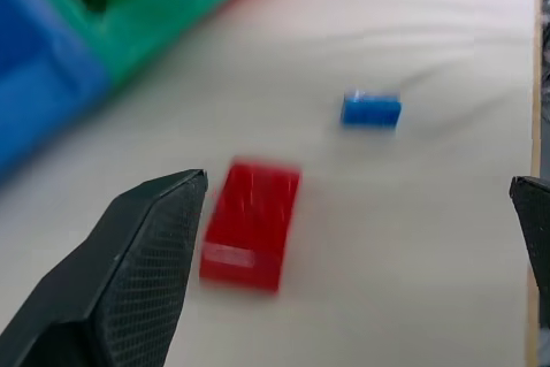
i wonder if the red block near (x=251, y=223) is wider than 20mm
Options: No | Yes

Yes

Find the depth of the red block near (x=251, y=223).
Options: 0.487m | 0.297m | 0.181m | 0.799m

0.181m

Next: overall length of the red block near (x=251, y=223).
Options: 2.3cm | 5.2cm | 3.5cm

5.2cm

